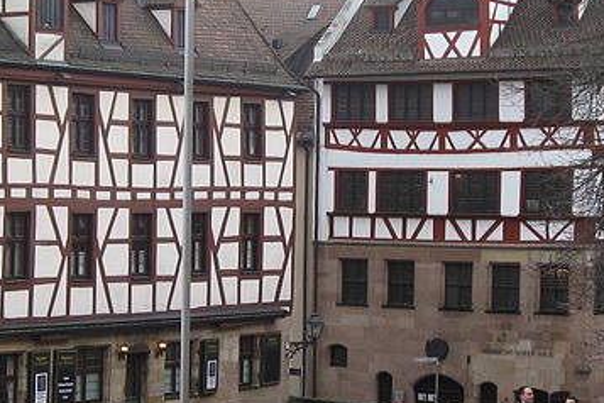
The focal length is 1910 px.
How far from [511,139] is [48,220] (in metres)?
12.8

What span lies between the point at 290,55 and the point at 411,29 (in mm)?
6973

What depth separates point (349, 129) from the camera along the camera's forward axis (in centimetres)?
4536

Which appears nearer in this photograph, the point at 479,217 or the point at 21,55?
the point at 21,55

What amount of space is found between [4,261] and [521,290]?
546 inches

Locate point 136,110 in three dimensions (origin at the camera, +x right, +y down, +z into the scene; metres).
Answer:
(-3.24, -1.77, 37.28)

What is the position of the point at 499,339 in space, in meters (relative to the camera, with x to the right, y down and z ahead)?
(4.47, 3.12, 43.60)

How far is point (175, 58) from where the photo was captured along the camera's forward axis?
126 feet

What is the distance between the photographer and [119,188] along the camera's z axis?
121 ft

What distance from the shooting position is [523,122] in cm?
4326

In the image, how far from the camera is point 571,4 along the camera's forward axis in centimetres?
4380

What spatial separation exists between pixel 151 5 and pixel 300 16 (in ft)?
58.5

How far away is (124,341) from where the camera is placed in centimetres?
3659

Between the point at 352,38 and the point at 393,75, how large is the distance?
2.07 meters

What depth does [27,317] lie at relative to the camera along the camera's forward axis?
113ft

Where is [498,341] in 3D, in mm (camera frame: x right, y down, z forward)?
(4439, 3157, 43631)

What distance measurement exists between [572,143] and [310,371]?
904 centimetres

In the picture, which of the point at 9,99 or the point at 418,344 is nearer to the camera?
the point at 9,99

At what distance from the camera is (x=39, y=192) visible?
34.8m

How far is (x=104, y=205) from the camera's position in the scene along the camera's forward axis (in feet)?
119

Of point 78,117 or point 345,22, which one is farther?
point 345,22
